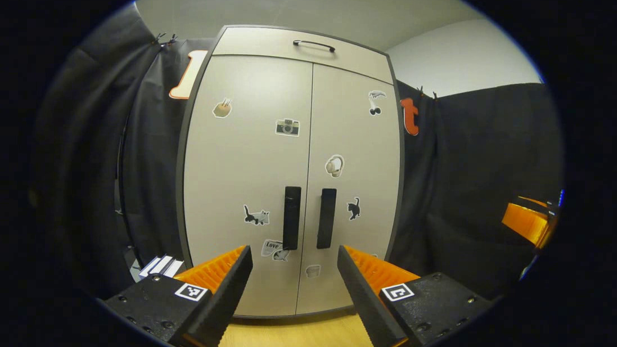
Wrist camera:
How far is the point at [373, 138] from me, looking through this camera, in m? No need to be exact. ~0.41 m
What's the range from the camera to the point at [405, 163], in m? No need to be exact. ~1.04 m
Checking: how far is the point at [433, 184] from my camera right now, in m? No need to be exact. ~1.12 m
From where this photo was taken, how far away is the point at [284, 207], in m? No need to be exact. ~0.35 m
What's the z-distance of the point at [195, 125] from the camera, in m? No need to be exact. ~0.30 m
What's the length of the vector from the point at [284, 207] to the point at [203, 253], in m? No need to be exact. ~0.22 m
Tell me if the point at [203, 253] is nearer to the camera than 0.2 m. no
